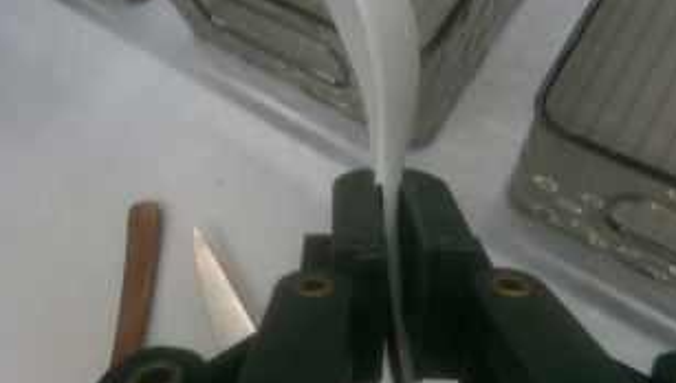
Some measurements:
Seen from the camera, the spot at pixel x=547, y=199 lies at a depth of 7.0 inches.
The spot at pixel x=426, y=106 is at a depth of 7.3 inches.
In this image, the depth of the spot at pixel x=144, y=71 is roughly 10.4 inches.
For the spot at pixel x=525, y=298 versus the spot at pixel x=89, y=183, closer to the camera is the spot at pixel x=525, y=298.
Comparing the spot at pixel x=346, y=133 and the spot at pixel x=95, y=56, the smaller distance from the camera belongs to the spot at pixel x=346, y=133.
Between the spot at pixel x=525, y=298 and the spot at pixel x=547, y=199, the distance is 4.8 inches.
